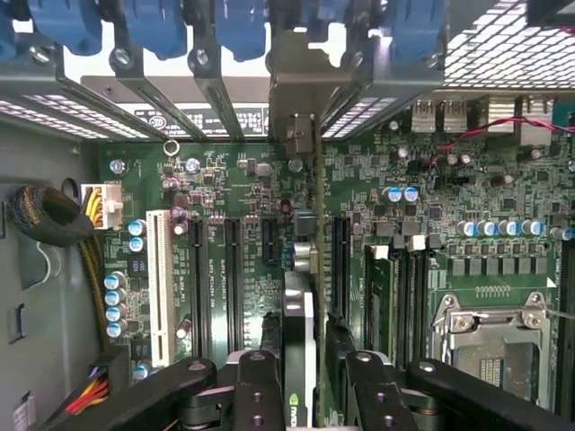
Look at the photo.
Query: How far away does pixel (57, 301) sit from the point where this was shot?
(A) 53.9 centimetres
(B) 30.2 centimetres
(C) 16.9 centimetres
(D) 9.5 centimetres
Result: (C) 16.9 centimetres
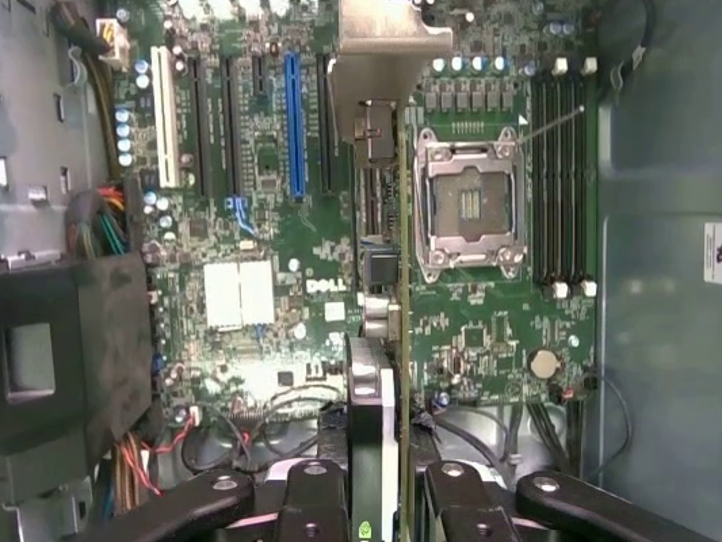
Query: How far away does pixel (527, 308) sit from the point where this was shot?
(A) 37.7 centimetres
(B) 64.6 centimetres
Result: (A) 37.7 centimetres
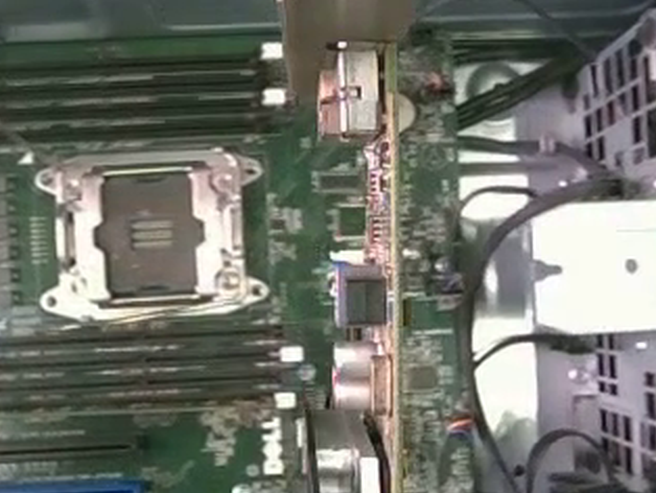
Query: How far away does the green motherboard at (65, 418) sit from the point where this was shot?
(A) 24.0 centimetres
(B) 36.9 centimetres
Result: (B) 36.9 centimetres
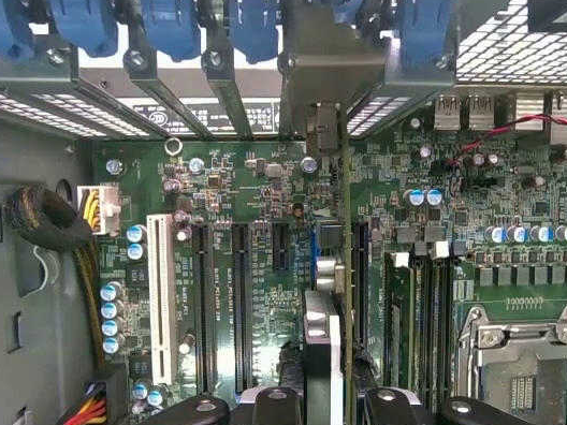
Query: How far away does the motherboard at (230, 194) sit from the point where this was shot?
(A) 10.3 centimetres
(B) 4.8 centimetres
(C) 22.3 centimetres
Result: (C) 22.3 centimetres
